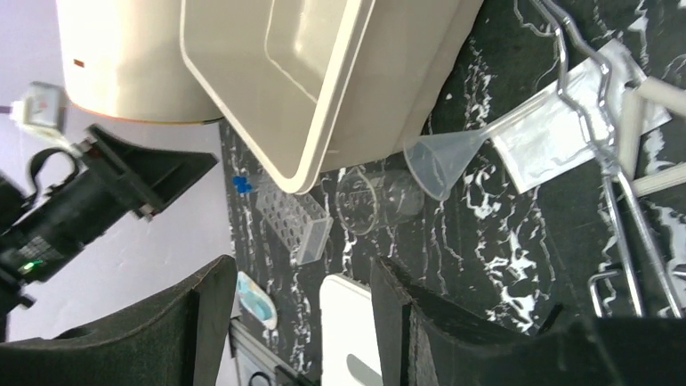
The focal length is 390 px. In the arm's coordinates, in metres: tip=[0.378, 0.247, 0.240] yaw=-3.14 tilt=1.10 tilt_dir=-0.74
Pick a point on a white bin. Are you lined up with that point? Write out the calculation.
White bin: pixel (290, 95)
Where the gripper would land if lowered straight down: (564, 201)
Offset right in the picture ≈ -0.258 m
Offset up in the picture ≈ 0.085 m
Picture right, in the arm's axes = (cos(yaw), sin(yaw)) = (cos(-3.14), sin(-3.14)) = (-1.000, -0.002)
Picture up, in the arm's axes = (-sin(yaw), cos(yaw)) = (0.002, -1.000)
Move = offset right × picture right + offset up × picture up = -0.258 × (-1.000, -0.002) + 0.085 × (0.002, -1.000) = (0.258, -0.084) m
Goal = tip + move = (0.378, 0.247) + (0.258, -0.084) = (0.636, 0.163) m
Distance to move = √(0.258² + (-0.084)²) = 0.271 m
Lined up (within 0.02 m)? 0.271 ≥ 0.02, so no
